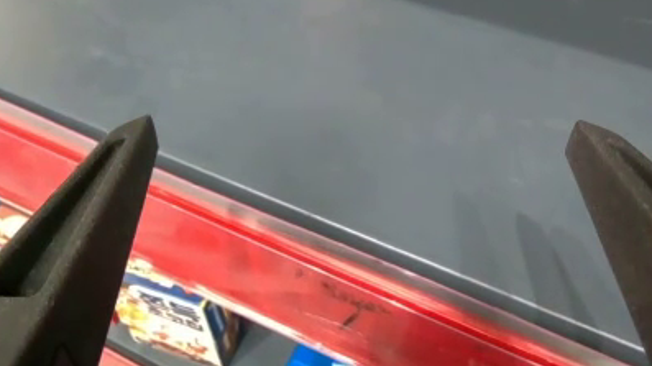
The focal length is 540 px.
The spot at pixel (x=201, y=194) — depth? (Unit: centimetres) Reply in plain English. 20.2 centimeters from the camera.
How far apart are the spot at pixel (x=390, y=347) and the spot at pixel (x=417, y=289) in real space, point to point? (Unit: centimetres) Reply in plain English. It's about 2.8 centimeters.
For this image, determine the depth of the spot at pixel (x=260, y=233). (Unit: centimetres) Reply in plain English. About 20.0 centimeters from the camera.
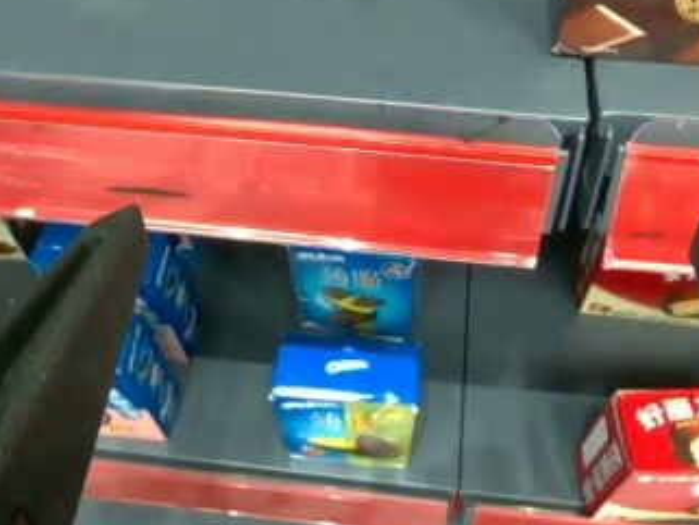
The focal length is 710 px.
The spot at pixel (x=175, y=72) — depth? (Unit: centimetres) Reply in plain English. 21.4 centimeters from the camera.
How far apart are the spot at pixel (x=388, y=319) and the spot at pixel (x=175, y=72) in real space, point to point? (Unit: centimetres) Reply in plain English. It's about 35.7 centimeters.
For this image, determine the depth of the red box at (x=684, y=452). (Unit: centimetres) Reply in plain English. About 44.0 centimeters from the camera.
